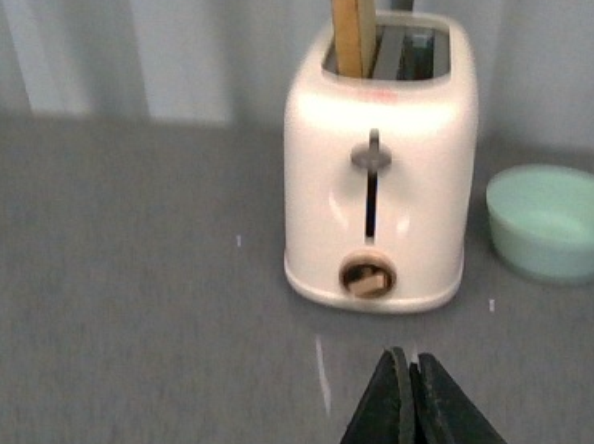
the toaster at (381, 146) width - 5 inches
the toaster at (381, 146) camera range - 15 inches
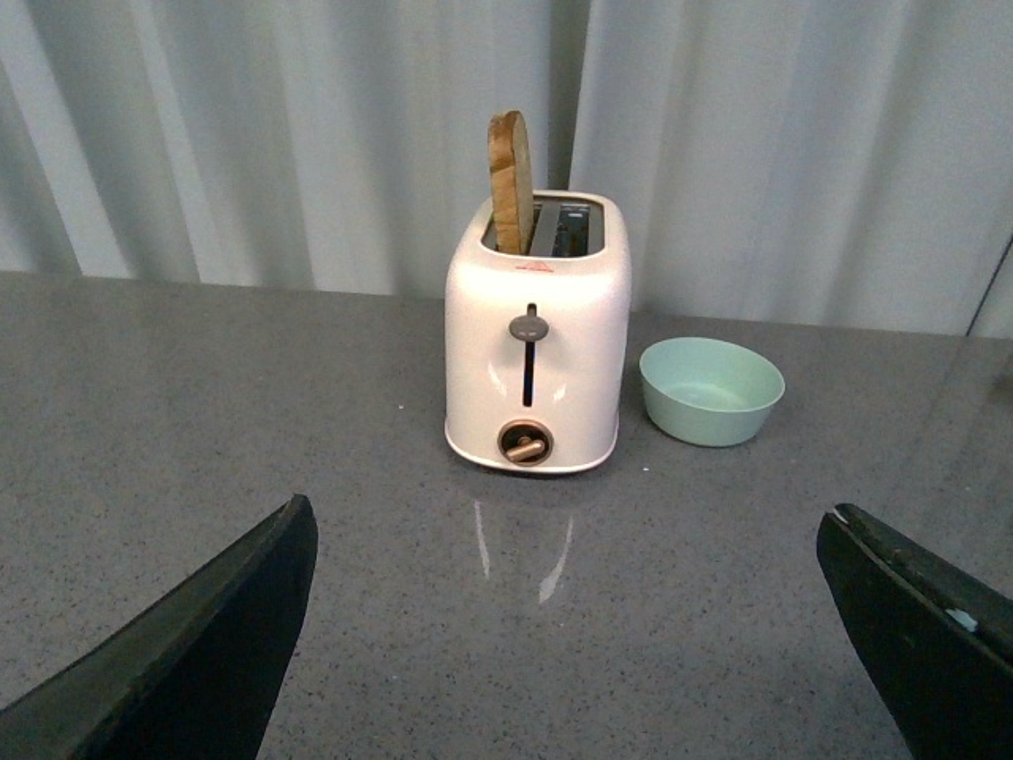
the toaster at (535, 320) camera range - 15 inches
